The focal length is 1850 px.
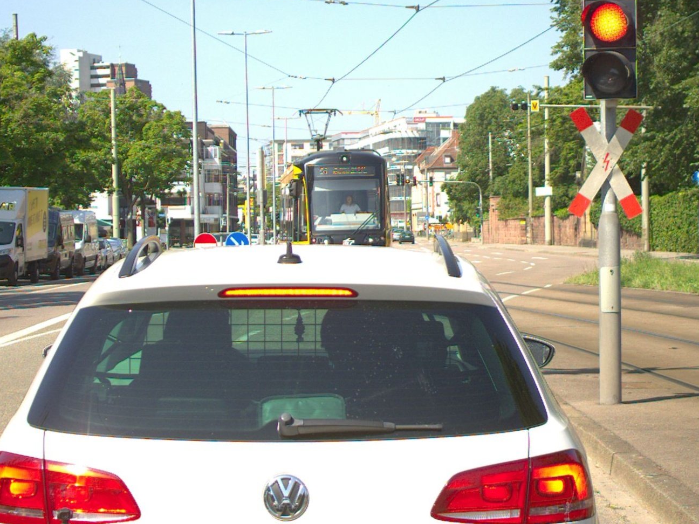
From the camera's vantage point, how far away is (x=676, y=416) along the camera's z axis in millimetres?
13100

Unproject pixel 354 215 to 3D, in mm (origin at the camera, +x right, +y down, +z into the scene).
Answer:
(136, -1205, 48471)

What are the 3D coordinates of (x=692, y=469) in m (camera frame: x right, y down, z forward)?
(1.90, 1.14, 10.27)

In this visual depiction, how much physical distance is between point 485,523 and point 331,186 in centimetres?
4420

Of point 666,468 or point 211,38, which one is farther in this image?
point 211,38

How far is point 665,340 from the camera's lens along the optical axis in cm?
2160

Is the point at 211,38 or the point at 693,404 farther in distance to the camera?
the point at 211,38

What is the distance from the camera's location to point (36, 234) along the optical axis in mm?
58143

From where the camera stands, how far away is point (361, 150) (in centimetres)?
4971

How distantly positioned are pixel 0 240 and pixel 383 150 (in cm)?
1272

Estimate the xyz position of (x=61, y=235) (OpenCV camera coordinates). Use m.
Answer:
(-9.78, -0.89, 62.79)

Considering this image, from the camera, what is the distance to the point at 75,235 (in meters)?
66.7

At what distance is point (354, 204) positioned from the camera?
49.1 meters

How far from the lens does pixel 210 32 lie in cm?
4888

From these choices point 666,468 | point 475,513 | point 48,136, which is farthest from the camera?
point 48,136

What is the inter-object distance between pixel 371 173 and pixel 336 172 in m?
0.90

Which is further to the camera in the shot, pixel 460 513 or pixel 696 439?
pixel 696 439

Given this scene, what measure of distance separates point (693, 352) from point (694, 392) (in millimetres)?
4738

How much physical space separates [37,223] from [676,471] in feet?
164

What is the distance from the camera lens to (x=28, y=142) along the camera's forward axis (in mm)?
66001

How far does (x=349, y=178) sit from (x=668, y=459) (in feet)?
123

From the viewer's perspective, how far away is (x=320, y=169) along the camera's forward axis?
159 ft

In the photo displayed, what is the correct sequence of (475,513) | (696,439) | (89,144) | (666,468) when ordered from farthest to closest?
(89,144)
(696,439)
(666,468)
(475,513)
